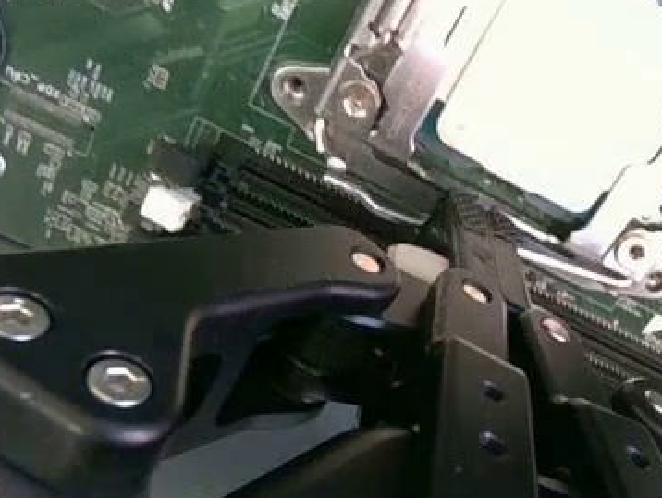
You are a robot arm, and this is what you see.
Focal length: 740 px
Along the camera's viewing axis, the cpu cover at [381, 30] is 14 centimetres out.
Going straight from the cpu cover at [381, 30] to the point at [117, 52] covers 5 centimetres.
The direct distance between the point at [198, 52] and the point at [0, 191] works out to 6 centimetres.
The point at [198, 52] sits 15 centimetres from the camera.
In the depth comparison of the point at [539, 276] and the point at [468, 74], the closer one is the point at [468, 74].
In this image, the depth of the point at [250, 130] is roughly 16 centimetres.
